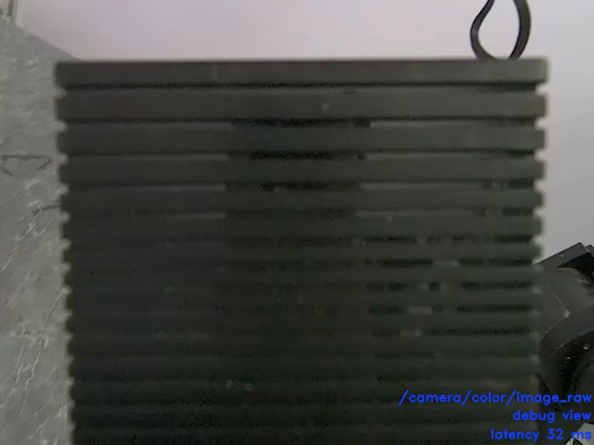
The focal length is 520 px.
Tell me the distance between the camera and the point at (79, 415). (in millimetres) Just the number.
69
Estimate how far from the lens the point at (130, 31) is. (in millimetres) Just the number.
733
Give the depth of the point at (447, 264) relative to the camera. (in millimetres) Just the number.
67
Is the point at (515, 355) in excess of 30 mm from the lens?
yes
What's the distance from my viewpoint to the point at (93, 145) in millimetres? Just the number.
64
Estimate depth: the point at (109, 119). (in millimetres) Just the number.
64
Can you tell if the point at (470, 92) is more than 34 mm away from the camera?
yes
